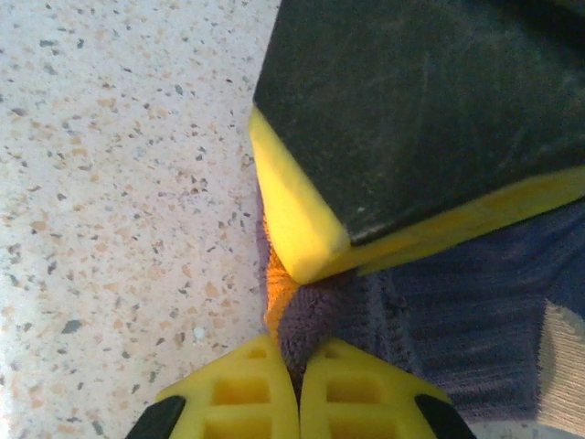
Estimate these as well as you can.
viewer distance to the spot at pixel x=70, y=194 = 4 inches
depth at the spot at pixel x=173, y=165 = 5 inches
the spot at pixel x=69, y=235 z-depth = 4 inches
